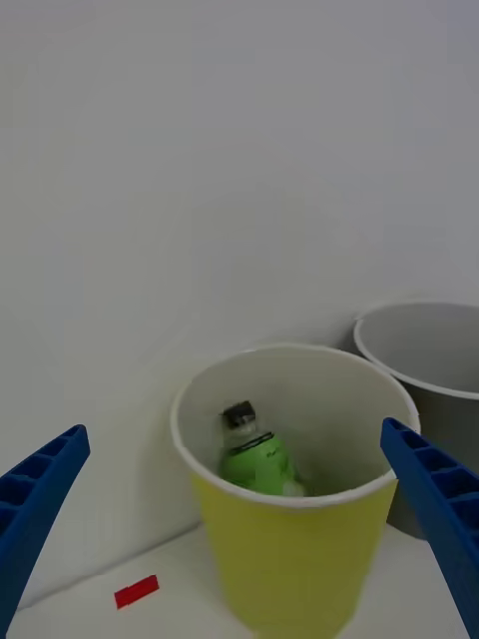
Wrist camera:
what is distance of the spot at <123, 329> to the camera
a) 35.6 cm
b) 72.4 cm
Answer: a) 35.6 cm
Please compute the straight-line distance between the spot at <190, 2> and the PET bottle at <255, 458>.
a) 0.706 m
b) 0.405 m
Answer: b) 0.405 m
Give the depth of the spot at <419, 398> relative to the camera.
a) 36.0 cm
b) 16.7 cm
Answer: a) 36.0 cm
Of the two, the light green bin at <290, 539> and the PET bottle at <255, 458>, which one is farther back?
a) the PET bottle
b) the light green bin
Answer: a) the PET bottle
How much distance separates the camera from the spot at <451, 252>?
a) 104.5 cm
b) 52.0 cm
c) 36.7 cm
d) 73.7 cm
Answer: b) 52.0 cm
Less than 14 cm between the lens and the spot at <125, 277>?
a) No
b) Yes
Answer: a) No
